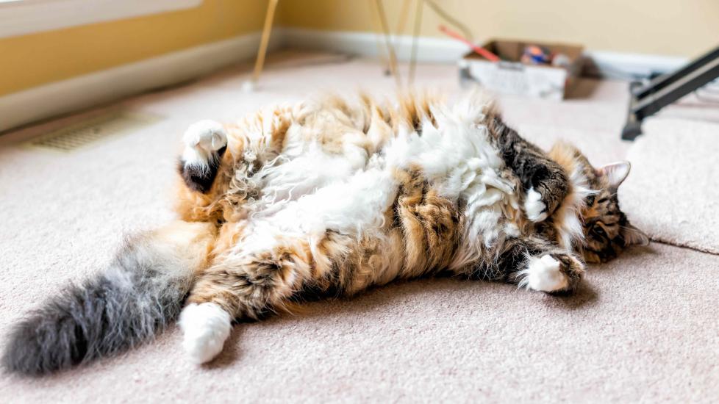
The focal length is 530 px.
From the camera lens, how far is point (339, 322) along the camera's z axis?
1.21 metres

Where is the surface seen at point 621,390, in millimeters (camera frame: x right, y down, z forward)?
(515, 371, 1033)

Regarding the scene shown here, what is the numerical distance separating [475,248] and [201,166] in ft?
2.34

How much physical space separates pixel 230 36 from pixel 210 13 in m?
0.24

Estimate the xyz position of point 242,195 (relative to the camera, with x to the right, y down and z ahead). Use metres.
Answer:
(-0.30, -0.02, 1.33)

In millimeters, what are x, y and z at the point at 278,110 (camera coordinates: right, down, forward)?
(-225, -256, 1470)

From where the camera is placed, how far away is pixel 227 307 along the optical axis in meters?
1.16

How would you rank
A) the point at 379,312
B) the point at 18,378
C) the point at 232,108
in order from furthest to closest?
the point at 232,108, the point at 379,312, the point at 18,378

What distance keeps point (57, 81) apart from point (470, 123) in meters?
2.02

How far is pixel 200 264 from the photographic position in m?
1.23

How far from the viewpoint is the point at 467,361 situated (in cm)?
110

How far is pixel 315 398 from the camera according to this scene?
1001 mm

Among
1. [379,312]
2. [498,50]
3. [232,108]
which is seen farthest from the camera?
[498,50]

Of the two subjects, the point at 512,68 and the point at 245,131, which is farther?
the point at 512,68

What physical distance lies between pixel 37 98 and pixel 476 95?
1.98m

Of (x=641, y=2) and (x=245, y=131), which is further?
(x=641, y=2)

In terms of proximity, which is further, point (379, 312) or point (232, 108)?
point (232, 108)

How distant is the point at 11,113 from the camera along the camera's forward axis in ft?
7.45

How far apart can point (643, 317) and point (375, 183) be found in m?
0.71

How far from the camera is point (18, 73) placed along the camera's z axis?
2283mm

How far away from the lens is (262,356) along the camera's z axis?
110cm

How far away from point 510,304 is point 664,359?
1.11ft

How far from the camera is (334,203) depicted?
129 cm
